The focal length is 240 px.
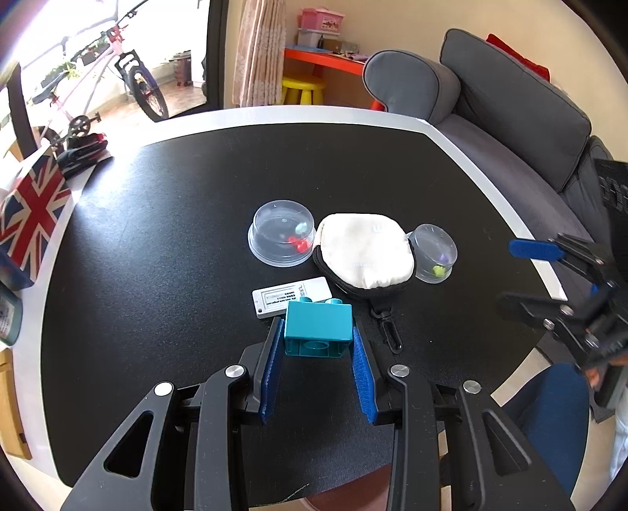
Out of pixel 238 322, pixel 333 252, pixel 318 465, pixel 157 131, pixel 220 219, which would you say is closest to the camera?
pixel 318 465

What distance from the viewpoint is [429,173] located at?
328mm

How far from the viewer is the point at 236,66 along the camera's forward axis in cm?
88.9

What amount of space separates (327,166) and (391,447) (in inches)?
11.84

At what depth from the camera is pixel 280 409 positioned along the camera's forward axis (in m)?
0.136

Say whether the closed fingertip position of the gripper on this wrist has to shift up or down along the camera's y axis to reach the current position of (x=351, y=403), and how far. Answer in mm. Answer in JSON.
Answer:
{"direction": "down", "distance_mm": 58}

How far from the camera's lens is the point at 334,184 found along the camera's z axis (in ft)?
0.874

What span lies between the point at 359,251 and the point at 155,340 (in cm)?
17.4

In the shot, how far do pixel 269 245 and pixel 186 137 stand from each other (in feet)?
0.879

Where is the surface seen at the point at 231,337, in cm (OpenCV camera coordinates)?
(-6.0, 4.9, 15.8)

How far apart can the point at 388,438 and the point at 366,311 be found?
0.101m

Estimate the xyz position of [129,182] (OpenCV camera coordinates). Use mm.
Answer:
(-240, -108, 226)

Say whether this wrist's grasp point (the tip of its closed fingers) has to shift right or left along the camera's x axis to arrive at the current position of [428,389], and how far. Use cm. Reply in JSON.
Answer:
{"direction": "right", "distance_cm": 3.7}

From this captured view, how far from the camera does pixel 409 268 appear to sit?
0.189m

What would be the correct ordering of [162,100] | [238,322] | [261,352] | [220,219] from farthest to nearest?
[162,100] > [220,219] > [238,322] > [261,352]

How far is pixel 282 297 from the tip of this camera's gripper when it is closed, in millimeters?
48

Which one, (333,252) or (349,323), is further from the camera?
(333,252)

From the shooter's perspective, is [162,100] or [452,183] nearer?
[452,183]

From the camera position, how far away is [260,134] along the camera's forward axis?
31.3 centimetres

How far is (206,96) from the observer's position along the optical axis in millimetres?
1041

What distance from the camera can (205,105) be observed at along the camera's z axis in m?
1.086

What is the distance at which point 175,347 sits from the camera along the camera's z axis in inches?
5.69

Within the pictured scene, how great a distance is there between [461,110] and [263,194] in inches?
41.84

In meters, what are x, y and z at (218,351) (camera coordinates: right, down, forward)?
(-0.068, 0.058, 0.150)

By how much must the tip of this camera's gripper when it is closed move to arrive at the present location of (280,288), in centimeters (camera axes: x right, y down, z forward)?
(-2.6, -1.9, 4.4)

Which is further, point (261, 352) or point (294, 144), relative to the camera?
point (294, 144)

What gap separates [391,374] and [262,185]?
0.229 m
